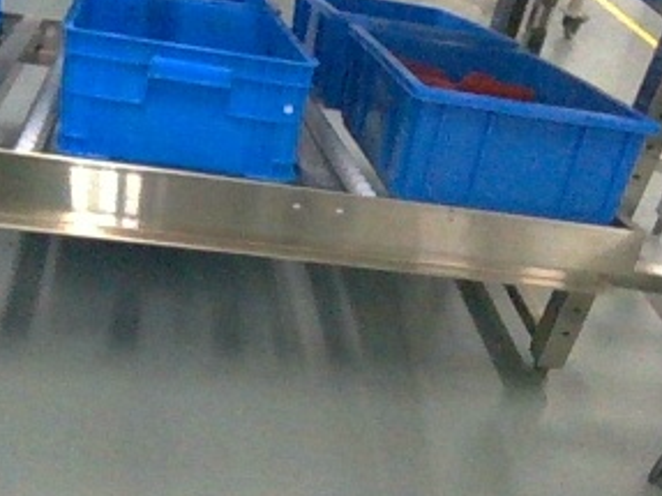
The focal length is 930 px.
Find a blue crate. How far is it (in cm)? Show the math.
Pixel: (176, 79)
Edge pixels: (65, 65), (305, 99)
Span in the image = sqrt((305 - 65)^2 + (99 - 65)^2) = 242 px
Actual span ≈ 31.7 cm
Depth = focal length * actual span / span in the image = 930 * 31.7 / 242 = 121.8 cm
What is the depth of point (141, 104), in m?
1.232
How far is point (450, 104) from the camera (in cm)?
123.1
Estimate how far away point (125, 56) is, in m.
1.191
